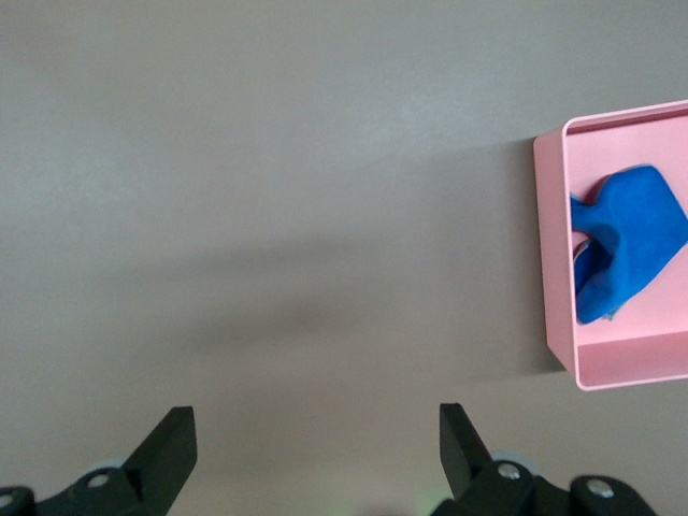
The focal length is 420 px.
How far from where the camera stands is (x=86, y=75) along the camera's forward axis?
546 millimetres

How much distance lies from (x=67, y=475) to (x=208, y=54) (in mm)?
690

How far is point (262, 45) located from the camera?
53.2cm

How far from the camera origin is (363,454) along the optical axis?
0.65 meters

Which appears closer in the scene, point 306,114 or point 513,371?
point 306,114

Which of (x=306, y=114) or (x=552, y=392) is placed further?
(x=552, y=392)

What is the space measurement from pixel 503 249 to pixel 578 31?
28.9 cm

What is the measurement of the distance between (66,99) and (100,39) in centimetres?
9.3

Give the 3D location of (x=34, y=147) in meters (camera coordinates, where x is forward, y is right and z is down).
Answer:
(0.567, -0.429, -0.154)

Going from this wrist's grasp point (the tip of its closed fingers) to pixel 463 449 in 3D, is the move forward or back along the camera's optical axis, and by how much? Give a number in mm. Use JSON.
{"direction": "back", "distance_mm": 47}

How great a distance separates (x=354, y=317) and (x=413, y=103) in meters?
0.30

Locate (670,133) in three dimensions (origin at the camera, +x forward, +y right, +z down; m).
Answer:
(0.542, 0.425, -0.166)

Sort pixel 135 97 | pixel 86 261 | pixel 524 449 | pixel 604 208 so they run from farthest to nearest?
pixel 524 449 → pixel 86 261 → pixel 135 97 → pixel 604 208

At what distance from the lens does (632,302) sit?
1.926ft

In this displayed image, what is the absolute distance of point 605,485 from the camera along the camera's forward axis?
0.10m

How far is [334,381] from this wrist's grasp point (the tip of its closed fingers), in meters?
0.47

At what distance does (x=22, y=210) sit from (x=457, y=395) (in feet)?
2.25

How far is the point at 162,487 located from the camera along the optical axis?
0.405ft

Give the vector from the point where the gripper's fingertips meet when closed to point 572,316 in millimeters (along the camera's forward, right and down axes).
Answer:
(332, 282, 8)

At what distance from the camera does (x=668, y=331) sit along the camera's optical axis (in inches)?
23.38

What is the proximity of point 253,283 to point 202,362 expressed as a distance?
14.9 centimetres

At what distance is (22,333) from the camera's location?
2.046ft

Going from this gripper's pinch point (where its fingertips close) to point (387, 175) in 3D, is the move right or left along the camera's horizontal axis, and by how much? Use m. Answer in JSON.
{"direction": "right", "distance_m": 0.066}

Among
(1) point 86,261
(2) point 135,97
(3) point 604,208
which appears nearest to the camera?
(3) point 604,208

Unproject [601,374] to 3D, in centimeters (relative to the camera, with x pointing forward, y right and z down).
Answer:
(52.9, 32.7, 14.8)

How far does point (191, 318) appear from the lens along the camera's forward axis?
0.61m
